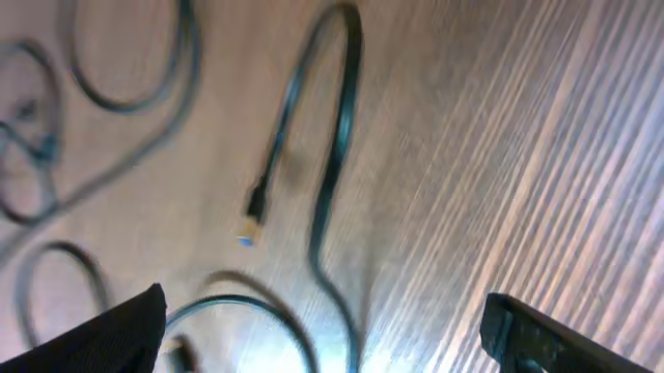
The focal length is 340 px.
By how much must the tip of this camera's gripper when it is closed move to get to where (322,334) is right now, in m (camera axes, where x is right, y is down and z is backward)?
(-0.004, 0.055, -0.109)

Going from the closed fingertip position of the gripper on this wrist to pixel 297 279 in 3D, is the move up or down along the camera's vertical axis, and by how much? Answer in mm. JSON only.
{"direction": "down", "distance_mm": 23}

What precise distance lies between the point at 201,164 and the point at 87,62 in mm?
149

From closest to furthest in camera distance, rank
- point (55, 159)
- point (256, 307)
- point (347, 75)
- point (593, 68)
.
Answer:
1. point (593, 68)
2. point (347, 75)
3. point (256, 307)
4. point (55, 159)

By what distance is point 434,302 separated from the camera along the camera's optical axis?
178 mm

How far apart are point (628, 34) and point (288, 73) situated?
0.540 ft

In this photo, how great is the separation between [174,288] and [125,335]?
0.627 ft

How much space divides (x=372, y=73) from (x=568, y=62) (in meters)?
0.091

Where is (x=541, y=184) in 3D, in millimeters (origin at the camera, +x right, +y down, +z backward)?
(99, 0, -157)

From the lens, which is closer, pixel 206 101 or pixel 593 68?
pixel 593 68

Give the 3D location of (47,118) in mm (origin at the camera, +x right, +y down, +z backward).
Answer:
(-255, -61, -302)

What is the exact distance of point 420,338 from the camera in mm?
181

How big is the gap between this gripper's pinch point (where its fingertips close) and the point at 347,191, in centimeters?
10.4

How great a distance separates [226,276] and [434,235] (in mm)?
141

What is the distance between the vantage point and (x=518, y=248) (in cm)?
16.1

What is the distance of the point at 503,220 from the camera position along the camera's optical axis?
16.3 cm

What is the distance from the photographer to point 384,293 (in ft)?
0.616

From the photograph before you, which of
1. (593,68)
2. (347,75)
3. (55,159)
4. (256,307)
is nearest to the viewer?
(593,68)

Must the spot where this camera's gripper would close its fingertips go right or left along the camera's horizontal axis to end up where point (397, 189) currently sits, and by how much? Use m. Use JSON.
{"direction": "right", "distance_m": 0.038}

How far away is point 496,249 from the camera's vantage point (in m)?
0.165

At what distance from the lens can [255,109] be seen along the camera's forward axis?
216mm

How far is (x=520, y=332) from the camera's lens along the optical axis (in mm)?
80

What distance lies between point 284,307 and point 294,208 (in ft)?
0.208

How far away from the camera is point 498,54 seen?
0.161 m

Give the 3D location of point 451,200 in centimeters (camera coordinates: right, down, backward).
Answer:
(6.3, 0.8, -17.2)

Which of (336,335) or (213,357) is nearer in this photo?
(336,335)

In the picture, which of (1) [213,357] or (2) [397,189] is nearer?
(2) [397,189]
